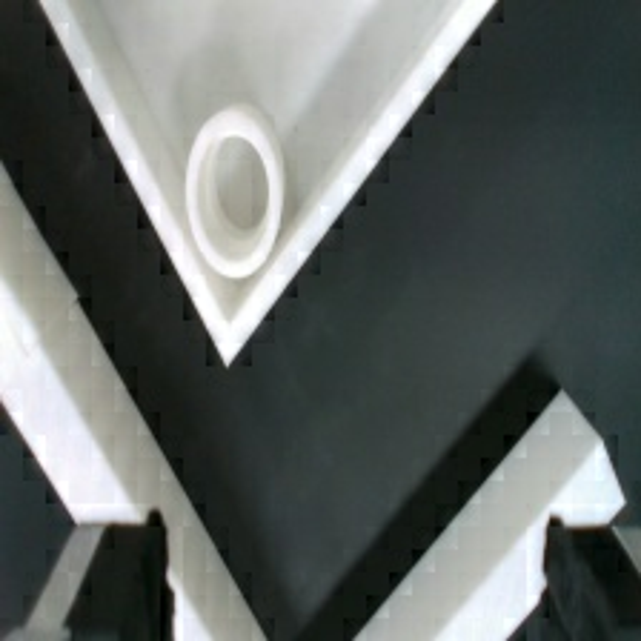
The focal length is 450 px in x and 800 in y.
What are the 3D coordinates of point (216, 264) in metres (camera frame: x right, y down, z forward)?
(-0.037, -0.010, 0.155)

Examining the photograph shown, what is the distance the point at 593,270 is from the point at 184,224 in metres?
0.168

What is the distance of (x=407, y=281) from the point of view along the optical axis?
0.627 ft

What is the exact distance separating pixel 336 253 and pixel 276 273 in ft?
0.127

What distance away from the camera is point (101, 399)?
176 mm

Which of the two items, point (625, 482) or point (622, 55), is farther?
point (625, 482)

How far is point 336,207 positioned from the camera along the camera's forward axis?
151mm

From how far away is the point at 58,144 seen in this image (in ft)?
0.575

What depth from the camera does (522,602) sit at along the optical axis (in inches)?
7.32

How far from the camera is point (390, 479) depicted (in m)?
0.206

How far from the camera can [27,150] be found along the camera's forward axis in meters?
0.175

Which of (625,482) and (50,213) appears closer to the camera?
(50,213)

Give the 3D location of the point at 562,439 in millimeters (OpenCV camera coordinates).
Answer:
(98, 29, 187)

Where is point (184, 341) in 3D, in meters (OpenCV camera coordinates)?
(-0.059, 0.006, 0.191)

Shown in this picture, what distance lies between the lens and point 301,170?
17.8cm

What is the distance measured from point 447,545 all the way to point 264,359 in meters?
0.094

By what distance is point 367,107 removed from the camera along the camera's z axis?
17.6 cm

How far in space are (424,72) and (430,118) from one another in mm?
37

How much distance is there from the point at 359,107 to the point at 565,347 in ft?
0.357

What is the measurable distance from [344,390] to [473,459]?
6.2 centimetres
